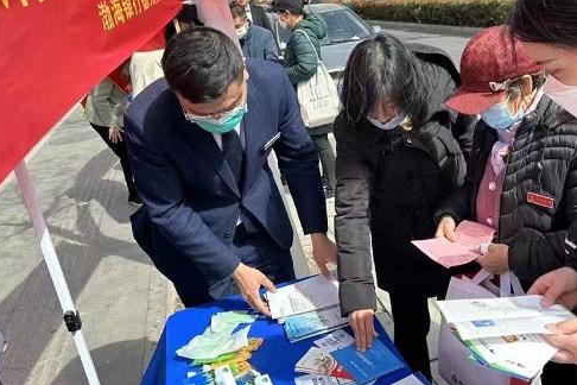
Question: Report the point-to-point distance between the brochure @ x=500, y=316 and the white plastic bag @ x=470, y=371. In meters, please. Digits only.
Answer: 0.50

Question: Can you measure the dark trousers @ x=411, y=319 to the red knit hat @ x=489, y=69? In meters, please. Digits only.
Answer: 0.83

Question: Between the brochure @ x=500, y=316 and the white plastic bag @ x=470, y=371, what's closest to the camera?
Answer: brochure

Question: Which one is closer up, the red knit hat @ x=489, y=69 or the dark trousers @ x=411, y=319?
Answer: red knit hat

